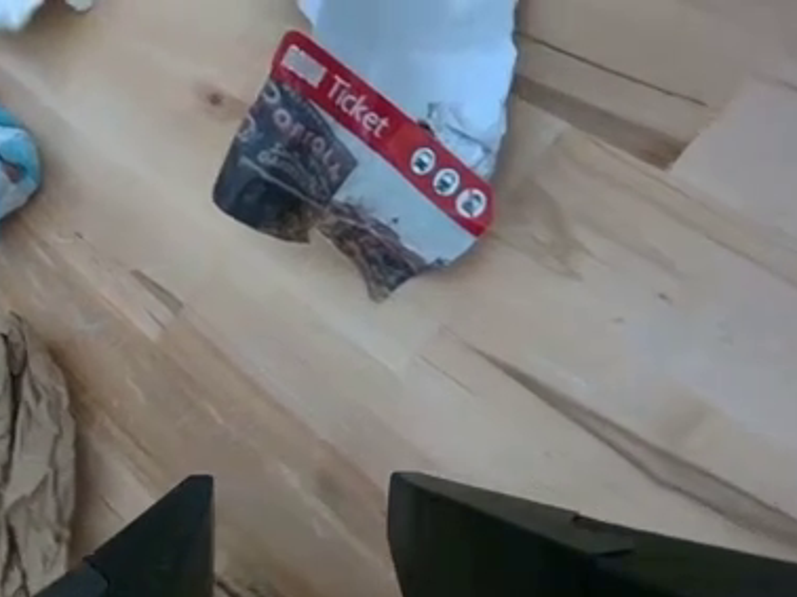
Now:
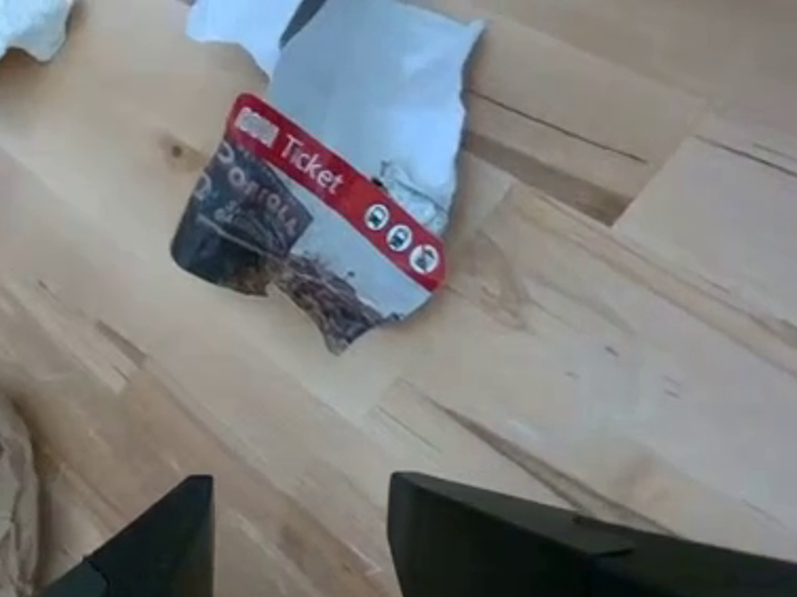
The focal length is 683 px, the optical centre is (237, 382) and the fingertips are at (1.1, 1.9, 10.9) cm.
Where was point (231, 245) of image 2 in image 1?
[274, 188]
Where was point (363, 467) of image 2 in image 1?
[404, 415]
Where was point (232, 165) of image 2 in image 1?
[278, 106]
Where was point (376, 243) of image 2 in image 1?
[421, 188]
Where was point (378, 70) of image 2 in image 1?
[425, 14]
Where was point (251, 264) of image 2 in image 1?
[294, 210]
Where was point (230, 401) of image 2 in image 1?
[269, 349]
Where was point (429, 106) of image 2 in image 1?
[478, 48]
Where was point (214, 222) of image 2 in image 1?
[257, 165]
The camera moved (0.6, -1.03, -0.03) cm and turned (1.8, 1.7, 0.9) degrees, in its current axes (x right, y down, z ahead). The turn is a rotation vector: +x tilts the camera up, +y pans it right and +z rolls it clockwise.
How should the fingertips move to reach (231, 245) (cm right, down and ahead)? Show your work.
Match in image 1: (274, 188)
Lens distortion: small
Corrected for the turn = (274, 188) rotated by (-1.8, -1.7, -0.9) degrees = (251, 211)
Disparity in y = 211 − 245 = -34 px
Pixels from centre = 211 − 382 = -171 px
Depth = (focal length × move down − pixels from centre × move ahead) ÷ disparity = (683 × (-1.03) − (-171) × (-0.03)) ÷ (-34) = (-703.49 − 5.13) ÷ (-34) = -708.62 ÷ (-34) = 20.8 cm
Right of the camera = (x − centre x) × depth ÷ focal length = (231 − 237) × 20.8 ÷ 683 = -0.2 cm
Down from the camera = (y − centre y) × depth ÷ focal length = (245 − 382) × 20.8 ÷ 683 = -4.2 cm
From the fingertips = (right, down, depth) − fingertips = (-0.2, -4.2, 20.8) − (1.1, 1.9, 10.9) = (-1.3, -6.1, 9.9) cm
Between the fingers? no
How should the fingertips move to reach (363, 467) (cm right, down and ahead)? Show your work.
Match in image 1: (404, 415)
Lens distortion: small
Corrected for the turn = (404, 415) rotated by (-1.8, -1.7, -0.9) degrees = (384, 434)
Disparity in y = 434 − 467 = -33 px
Pixels from centre = 434 − 382 = 52 px
Depth = (focal length × move down − pixels from centre × move ahead) ÷ disparity = (683 × (-1.03) − 52 × (-0.03)) ÷ (-33) = (-703.49 − (-1.56)) ÷ (-33) = -701.93 ÷ (-33) = 21.3 cm
Right of the camera = (x − centre x) × depth ÷ focal length = (363 − 237) × 21.3 ÷ 683 = 3.9 cm
Down from the camera = (y − centre y) × depth ÷ focal length = (467 − 382) × 21.3 ÷ 683 = 2.7 cm
From the fingertips = (right, down, depth) − fingertips = (3.9, 2.7, 21.3) − (1.1, 1.9, 10.9) = (2.8, 0.8, 10.4) cm
Between the fingers? no
